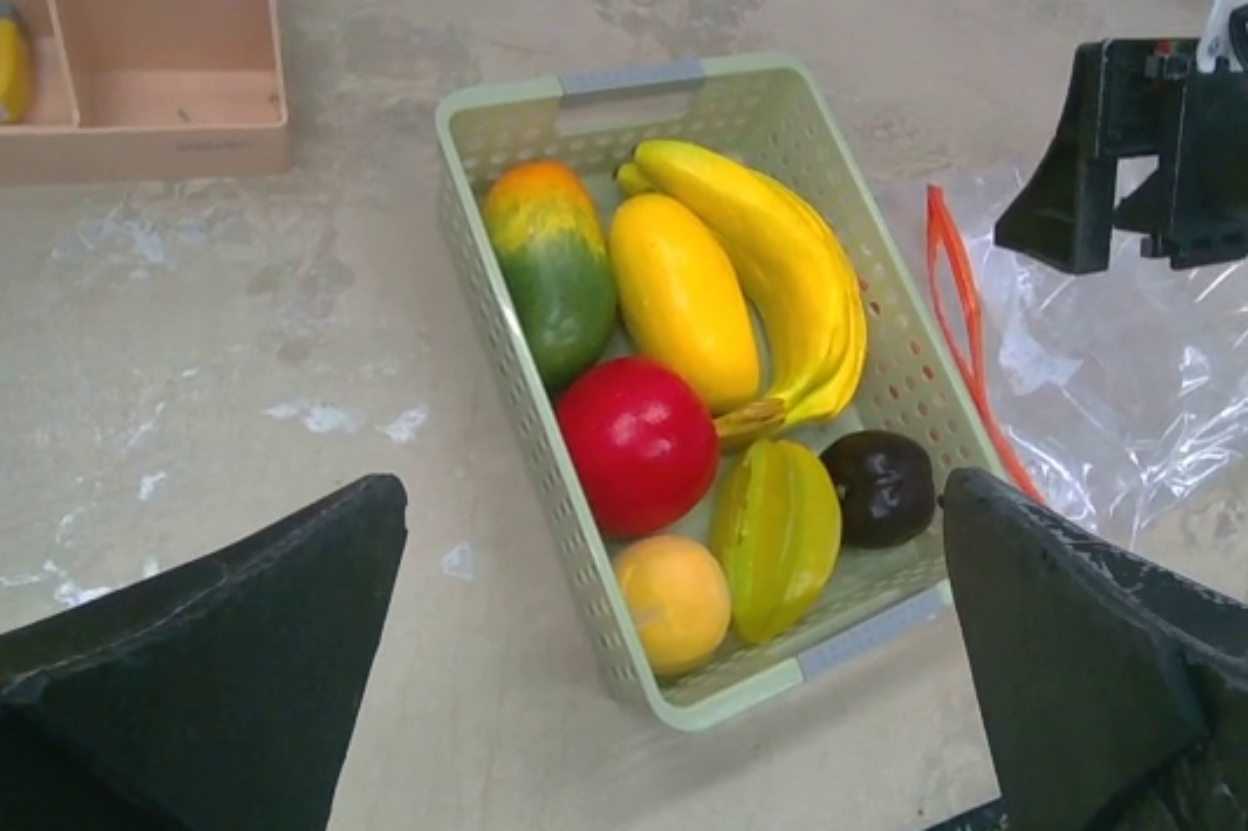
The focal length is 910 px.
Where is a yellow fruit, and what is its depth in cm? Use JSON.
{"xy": [675, 591], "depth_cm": 38.9}
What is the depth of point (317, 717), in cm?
11.3
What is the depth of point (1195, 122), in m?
0.377
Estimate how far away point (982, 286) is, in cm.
60.2
